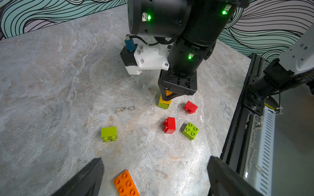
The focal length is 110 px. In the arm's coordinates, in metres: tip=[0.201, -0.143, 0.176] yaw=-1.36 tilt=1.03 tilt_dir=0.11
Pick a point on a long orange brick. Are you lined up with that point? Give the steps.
Long orange brick: pixel (126, 183)
Going straight down, the gripper lands at: (142, 169)
Gap right in the picture ≈ -0.030 m
Gap up in the picture ≈ -0.024 m
Picture right, in the arm's axes = (cos(yaw), sin(yaw)) = (cos(-1.36), sin(-1.36)) = (0.209, -0.978)
Picture up, in the arm's axes = (-sin(yaw), cos(yaw)) = (0.978, 0.209)
Move = gap right × picture right + gap up × picture up = -0.030 × (0.209, -0.978) + (-0.024) × (0.978, 0.209) = (-0.030, 0.024) m
Target = tip + move = (0.201, -0.143) + (-0.030, 0.024) = (0.171, -0.119) m
Length of the move = √((-0.030)² + 0.024²) = 0.038 m
Lined up (within 0.02 m)? 0.038 ≥ 0.02, so no
